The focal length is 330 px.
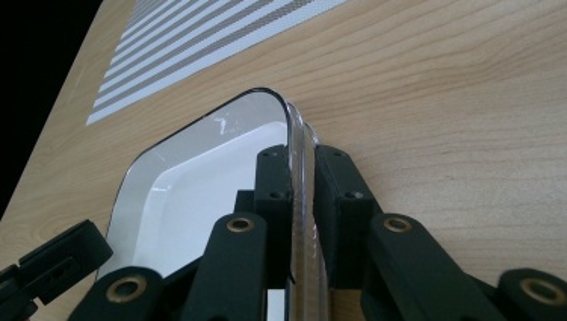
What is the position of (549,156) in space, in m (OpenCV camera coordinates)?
(0.087, -0.001, 0.109)

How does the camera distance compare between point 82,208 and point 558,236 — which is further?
point 82,208

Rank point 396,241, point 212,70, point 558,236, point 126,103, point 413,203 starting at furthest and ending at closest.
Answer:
point 126,103, point 212,70, point 413,203, point 558,236, point 396,241

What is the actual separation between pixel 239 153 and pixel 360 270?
4.84 inches

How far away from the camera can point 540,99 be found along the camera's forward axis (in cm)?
11.7

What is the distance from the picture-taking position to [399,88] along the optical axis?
0.499 ft

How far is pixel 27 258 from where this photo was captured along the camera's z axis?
0.16 m

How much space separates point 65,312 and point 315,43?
27.6 centimetres

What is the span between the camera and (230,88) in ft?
0.77

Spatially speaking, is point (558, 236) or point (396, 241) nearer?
point (396, 241)

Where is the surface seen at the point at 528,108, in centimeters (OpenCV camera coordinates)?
(8.7, -1.9, 11.8)

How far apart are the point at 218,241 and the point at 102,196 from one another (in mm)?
276

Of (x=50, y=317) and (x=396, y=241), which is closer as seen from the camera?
(x=396, y=241)

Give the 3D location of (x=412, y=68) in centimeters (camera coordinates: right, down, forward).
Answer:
(5.9, -4.2, 15.2)

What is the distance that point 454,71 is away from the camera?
13.9 cm

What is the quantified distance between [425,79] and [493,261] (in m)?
0.08

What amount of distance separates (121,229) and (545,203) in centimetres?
21.3

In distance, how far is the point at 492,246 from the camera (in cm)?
10.9

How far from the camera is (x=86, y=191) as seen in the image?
0.32 meters

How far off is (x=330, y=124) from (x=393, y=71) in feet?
0.13

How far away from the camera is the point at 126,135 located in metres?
0.31

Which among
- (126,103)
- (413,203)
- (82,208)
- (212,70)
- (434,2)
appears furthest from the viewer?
(126,103)

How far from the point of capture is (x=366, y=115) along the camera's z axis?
15.7 cm
